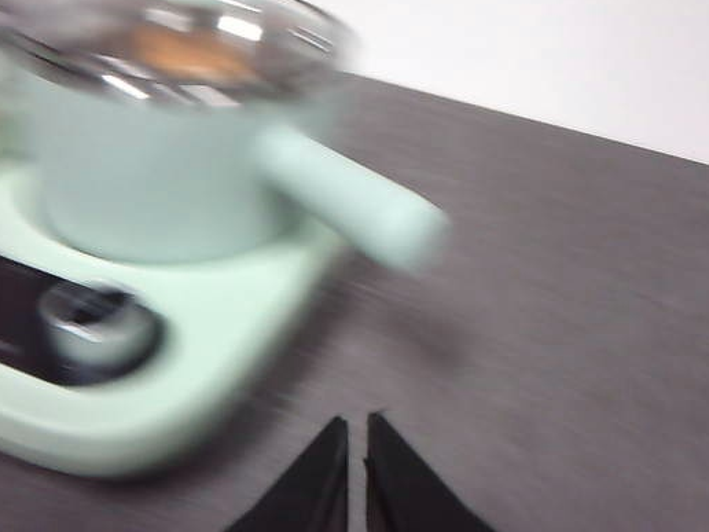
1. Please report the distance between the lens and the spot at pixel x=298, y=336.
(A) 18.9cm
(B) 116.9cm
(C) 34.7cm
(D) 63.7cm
C
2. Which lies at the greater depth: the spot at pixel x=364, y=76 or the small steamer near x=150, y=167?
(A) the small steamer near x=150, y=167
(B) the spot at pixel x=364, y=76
B
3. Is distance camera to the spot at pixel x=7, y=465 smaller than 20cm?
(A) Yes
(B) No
B
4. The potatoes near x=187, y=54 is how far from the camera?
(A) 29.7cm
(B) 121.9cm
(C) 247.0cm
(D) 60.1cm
A
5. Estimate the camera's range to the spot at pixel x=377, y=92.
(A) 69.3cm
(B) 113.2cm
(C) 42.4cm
A
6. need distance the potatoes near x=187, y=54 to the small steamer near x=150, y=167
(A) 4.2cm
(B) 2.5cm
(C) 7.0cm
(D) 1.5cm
C
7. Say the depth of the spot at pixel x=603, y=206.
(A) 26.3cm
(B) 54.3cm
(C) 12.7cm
B
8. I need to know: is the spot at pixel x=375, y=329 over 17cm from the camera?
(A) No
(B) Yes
B
